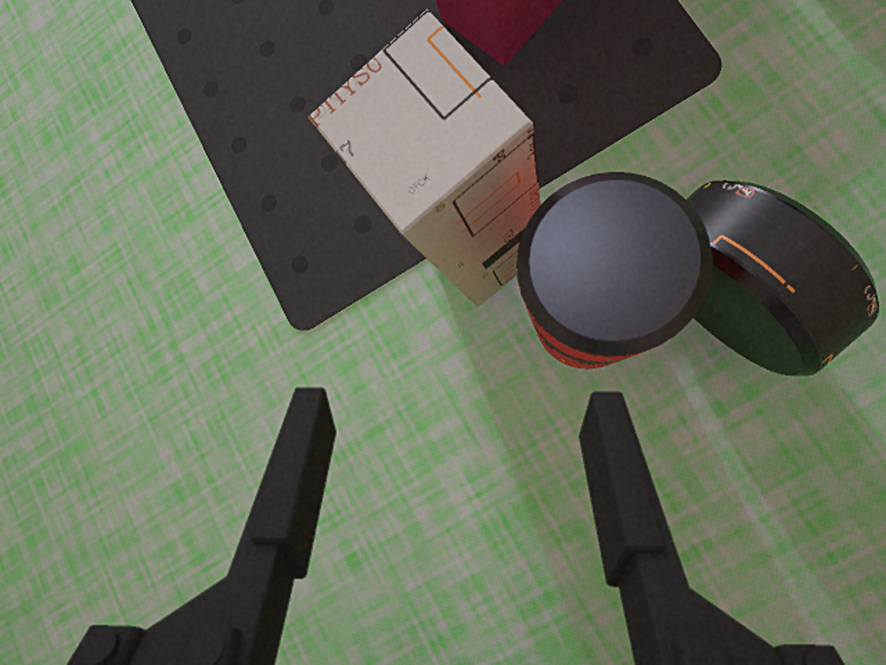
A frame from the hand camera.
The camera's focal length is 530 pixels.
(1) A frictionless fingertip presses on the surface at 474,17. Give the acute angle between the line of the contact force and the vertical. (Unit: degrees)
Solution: 90
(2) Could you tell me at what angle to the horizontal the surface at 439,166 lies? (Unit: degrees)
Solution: 0
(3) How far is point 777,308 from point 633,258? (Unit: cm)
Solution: 7.5
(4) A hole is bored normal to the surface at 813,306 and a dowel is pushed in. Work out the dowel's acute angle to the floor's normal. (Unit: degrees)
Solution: 24
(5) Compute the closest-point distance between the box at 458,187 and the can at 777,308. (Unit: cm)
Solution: 4.6
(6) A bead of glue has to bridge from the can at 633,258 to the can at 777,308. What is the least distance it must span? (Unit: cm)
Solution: 1.0
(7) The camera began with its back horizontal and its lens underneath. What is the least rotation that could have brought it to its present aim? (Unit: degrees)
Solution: 13
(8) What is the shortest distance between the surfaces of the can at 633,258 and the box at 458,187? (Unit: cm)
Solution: 1.4
